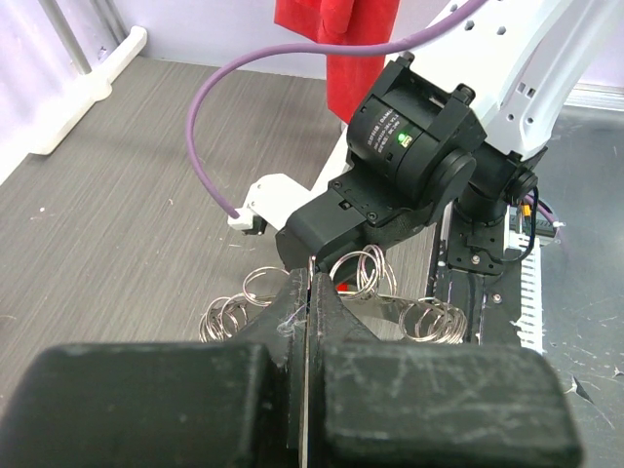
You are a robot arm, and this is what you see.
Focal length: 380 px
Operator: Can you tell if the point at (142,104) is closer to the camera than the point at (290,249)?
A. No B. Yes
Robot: A. No
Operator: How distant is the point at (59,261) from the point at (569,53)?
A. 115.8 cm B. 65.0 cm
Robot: B. 65.0 cm
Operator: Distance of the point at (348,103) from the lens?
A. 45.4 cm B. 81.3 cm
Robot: A. 45.4 cm
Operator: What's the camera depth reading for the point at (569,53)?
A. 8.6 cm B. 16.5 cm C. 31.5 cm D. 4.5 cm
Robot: C. 31.5 cm
